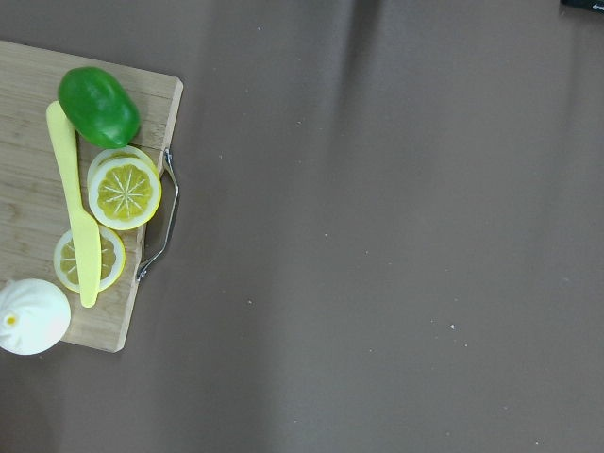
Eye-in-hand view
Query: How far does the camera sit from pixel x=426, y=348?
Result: 37.6 centimetres
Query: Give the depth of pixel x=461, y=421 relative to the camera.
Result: 37.3 centimetres
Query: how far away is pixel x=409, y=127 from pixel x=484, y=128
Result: 6.7 centimetres
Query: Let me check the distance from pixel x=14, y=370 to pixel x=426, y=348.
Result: 35.6 centimetres
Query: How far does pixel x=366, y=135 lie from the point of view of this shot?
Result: 38.5 centimetres
